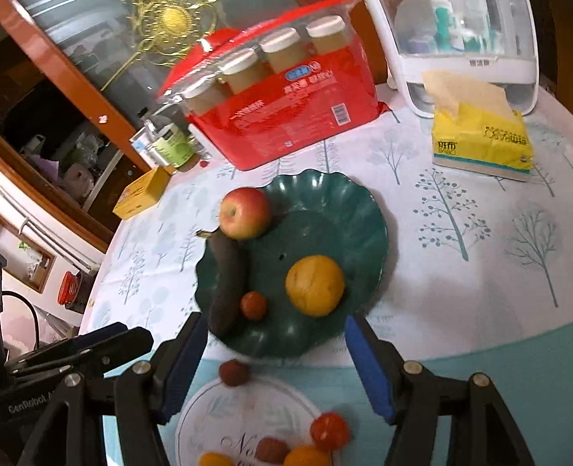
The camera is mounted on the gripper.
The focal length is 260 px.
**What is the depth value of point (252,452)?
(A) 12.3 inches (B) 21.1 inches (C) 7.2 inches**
(C) 7.2 inches

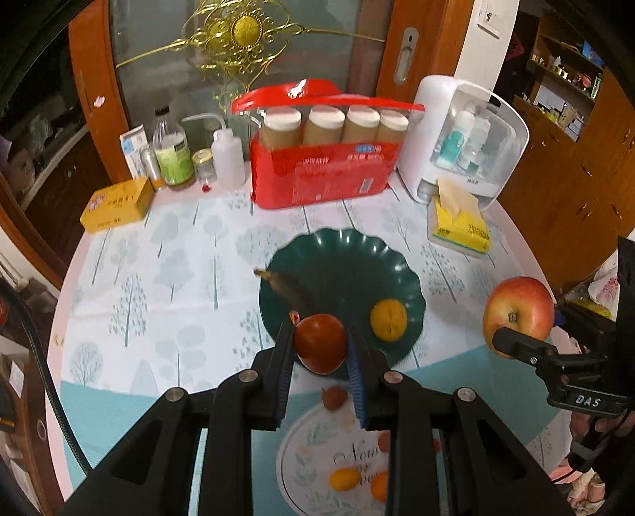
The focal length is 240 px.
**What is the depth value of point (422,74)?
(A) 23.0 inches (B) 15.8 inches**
(B) 15.8 inches

